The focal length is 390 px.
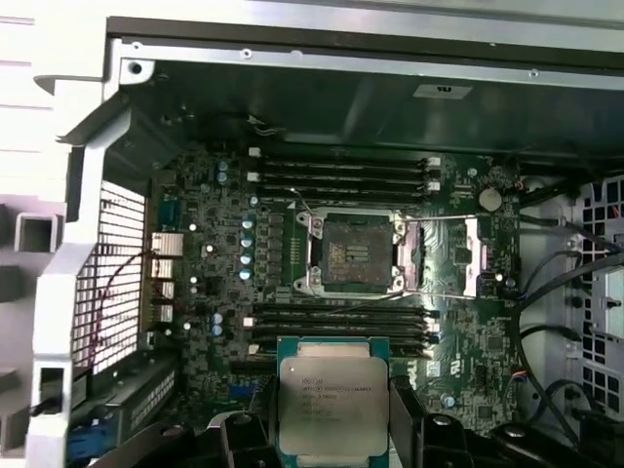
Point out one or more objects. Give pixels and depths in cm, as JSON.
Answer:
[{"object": "cpu", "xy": [331, 395], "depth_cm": 14.8}, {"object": "case wall", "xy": [341, 58], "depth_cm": 17.7}]

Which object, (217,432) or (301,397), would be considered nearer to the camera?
(217,432)

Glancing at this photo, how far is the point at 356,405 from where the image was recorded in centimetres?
14.7

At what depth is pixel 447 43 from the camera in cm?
17.9

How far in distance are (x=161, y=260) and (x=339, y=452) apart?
0.643 ft

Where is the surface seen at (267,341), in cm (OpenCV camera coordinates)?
(-3.5, 8.2, 31.0)

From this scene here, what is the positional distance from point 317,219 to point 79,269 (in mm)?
185

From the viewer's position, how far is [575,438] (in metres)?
0.30

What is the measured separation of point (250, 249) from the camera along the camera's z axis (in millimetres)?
316

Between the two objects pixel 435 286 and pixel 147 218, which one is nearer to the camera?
pixel 147 218

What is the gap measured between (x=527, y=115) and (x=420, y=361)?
0.661 ft

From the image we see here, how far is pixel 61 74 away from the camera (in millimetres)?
169

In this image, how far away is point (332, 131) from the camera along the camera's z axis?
28.8cm

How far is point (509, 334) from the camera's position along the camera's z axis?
326 millimetres

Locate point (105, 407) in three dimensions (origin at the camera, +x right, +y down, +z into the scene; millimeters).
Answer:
(-108, 88, 201)

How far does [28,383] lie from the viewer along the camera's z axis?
316 mm

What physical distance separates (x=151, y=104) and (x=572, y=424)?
1.366ft

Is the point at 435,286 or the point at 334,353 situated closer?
the point at 334,353
